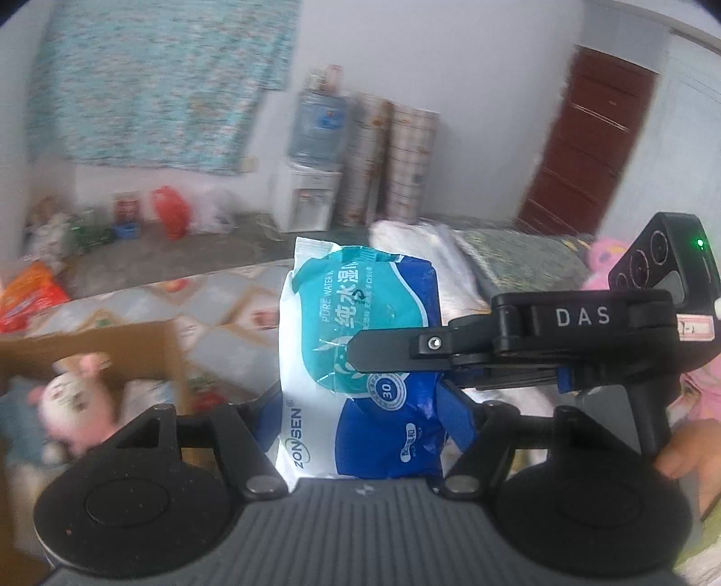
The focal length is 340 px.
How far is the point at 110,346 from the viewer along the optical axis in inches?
11.91

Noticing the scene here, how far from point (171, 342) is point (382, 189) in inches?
69.59

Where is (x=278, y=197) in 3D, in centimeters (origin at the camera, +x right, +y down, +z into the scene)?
(-45.4, -58.3, 169.3)

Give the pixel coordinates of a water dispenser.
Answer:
[311,199]

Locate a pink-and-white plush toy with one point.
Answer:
[72,401]

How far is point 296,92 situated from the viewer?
4.719ft

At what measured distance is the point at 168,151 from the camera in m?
1.319

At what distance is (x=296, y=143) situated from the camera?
1490 millimetres

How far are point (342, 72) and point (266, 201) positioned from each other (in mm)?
822

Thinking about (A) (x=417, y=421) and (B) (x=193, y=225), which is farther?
(B) (x=193, y=225)

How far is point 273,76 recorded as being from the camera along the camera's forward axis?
133.4cm

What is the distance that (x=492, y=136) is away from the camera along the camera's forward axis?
6.883 feet

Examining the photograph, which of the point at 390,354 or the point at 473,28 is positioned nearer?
the point at 390,354

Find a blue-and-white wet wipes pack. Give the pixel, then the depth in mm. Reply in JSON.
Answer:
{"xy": [319, 345], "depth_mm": 134}

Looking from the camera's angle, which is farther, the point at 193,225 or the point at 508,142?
the point at 508,142

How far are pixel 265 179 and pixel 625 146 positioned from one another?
8.676 ft

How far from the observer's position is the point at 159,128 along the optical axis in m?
1.223

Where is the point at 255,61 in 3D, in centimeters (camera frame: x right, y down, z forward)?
(-51.8, -117.2, 124.1)

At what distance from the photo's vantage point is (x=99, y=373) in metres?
0.305

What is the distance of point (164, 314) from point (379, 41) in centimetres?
171.9

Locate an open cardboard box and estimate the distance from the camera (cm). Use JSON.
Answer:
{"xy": [113, 352], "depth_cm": 30.8}

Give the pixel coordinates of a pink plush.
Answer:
(604,266)
